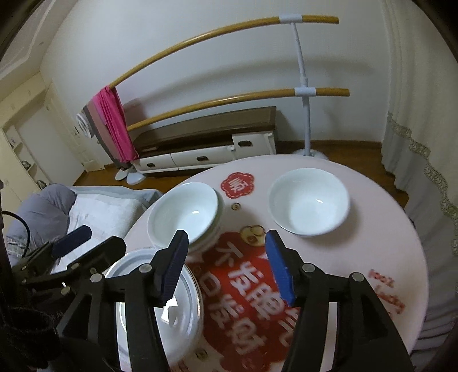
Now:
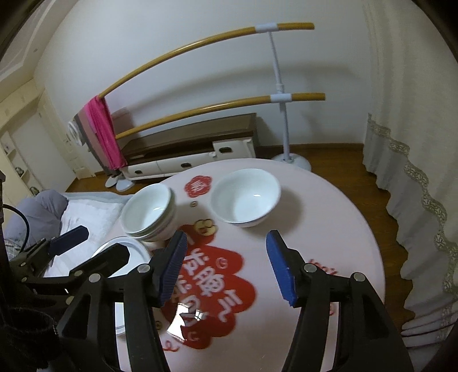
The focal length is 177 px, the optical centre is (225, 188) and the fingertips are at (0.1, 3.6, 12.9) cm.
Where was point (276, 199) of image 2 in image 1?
[346, 204]
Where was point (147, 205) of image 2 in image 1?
[181, 207]
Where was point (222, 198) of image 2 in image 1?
[278, 202]
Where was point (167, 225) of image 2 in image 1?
[208, 234]
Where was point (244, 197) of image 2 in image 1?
[300, 200]
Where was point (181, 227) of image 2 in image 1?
[222, 234]
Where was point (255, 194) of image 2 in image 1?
[316, 198]
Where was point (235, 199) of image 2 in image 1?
[291, 203]
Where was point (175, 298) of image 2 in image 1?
[223, 322]
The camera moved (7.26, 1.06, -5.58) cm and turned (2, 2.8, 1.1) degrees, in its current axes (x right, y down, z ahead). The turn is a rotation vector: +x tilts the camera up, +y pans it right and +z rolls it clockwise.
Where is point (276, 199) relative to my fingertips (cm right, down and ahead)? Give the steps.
Same point in image 1: (346, 204)
Lens distortion: too large to triangulate
Depth by eye ≈ 25.0 cm
Right of the camera ≈ 7.4 cm
Down from the camera ≈ 1.5 cm
Offset = (right, down, depth) - fingertips = (7.4, 1.5, 25.0) - (0.1, 3.6, 12.9) = (7.3, -2.1, 12.1) cm
Is that point where the fingertips would close? no
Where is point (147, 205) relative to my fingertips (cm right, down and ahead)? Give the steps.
Same point in image 1: (181, 207)
Lens distortion: too large to triangulate
Depth by eye ≈ 33.8 cm
Right of the camera ≈ -16.1 cm
Down from the camera ≈ 3.4 cm
Offset = (right, down, depth) - fingertips = (-16.1, 3.4, 33.8) - (0.1, 3.6, 12.9) = (-16.2, -0.2, 20.9) cm
Is that point where the fingertips would close? no
